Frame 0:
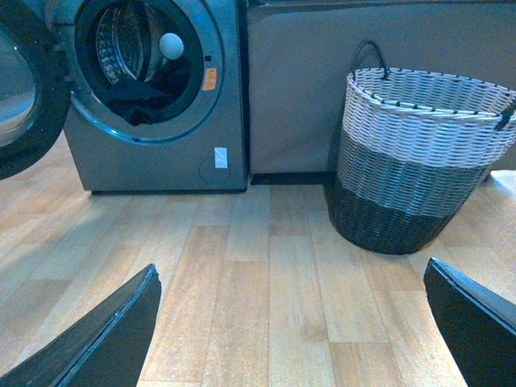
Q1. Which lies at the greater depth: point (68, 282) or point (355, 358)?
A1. I'd go with point (68, 282).

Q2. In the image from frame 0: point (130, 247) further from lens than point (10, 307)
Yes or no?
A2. Yes.

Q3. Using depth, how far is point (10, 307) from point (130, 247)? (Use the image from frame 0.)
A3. Around 30.7 centimetres, point to point.

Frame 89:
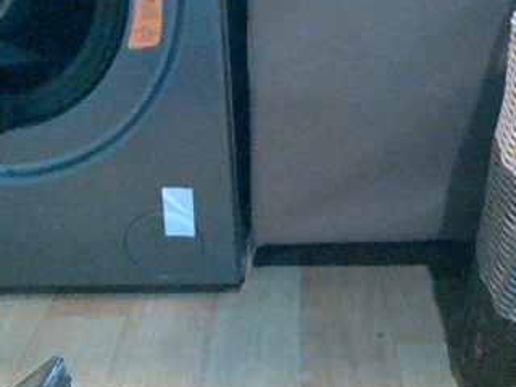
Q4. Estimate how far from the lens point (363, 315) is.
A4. Close to 91.9 centimetres.

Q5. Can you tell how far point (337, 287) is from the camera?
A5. 95.3 centimetres, roughly.

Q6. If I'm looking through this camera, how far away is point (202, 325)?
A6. 89.4 centimetres or so.

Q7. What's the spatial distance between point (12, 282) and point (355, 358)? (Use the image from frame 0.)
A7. That's roughly 87.3 centimetres.

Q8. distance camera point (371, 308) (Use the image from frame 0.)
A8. Its depth is about 74.3 centimetres.

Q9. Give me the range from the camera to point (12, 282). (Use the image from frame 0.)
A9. Around 83.9 centimetres.

